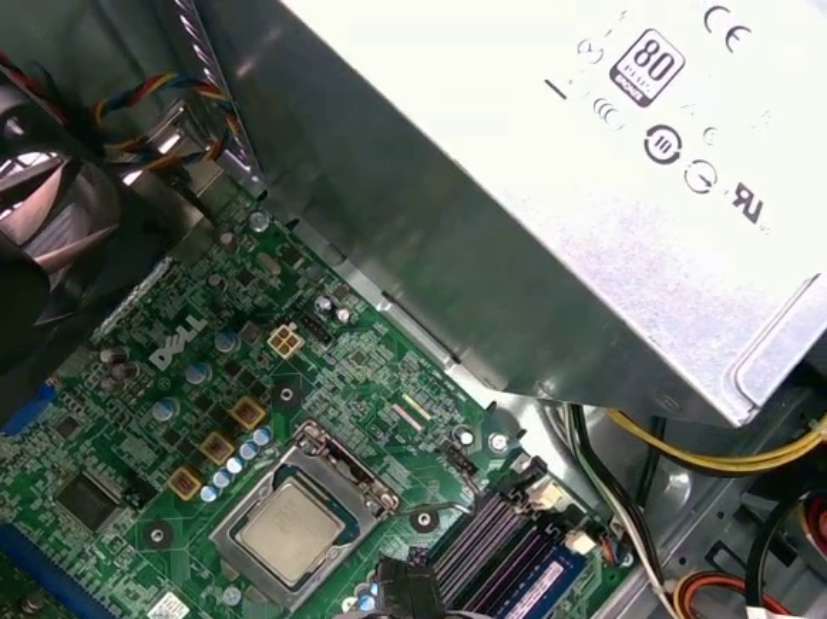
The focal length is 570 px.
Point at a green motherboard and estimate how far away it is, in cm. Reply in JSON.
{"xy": [161, 487], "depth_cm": 22.3}
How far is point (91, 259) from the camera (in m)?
0.159
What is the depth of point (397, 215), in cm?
13.7
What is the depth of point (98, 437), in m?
0.222
